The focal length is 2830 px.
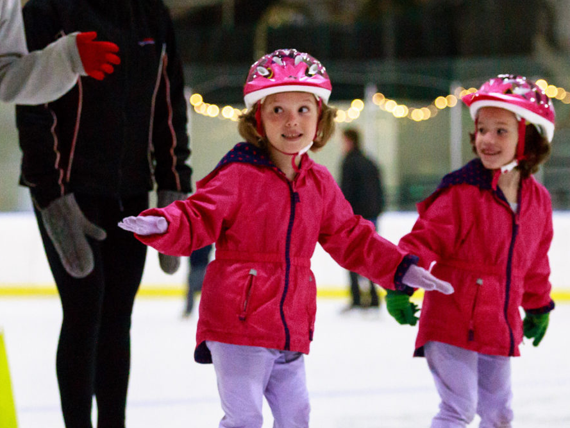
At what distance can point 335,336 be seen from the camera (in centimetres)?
1494

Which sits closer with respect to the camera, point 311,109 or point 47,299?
point 311,109

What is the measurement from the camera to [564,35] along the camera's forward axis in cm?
3510

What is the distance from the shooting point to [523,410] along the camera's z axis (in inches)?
360

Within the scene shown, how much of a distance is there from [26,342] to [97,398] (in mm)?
7990

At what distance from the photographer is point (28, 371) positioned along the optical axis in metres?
11.5

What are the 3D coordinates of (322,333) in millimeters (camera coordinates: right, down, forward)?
(201, 644, 15278)

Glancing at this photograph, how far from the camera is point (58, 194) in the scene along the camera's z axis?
5595mm

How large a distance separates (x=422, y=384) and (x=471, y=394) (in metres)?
5.21

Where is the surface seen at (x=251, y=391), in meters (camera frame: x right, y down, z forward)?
(-0.06, 0.31, 4.90)

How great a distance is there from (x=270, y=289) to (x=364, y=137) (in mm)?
16144

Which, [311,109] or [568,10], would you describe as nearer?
[311,109]

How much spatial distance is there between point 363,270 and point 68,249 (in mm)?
706

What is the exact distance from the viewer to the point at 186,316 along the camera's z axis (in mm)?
17126

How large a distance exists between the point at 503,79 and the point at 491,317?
1.69ft

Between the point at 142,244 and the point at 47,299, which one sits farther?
the point at 47,299

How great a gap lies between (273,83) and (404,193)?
1617cm

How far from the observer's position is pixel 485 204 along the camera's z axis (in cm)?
554

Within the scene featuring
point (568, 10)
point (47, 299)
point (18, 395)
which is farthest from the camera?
point (568, 10)

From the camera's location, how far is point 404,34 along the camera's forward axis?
109 feet

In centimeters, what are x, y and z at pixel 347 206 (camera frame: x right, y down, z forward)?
(12, -1, 525)

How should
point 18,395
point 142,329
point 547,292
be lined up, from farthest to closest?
point 142,329 > point 18,395 > point 547,292

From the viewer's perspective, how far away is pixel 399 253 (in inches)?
200
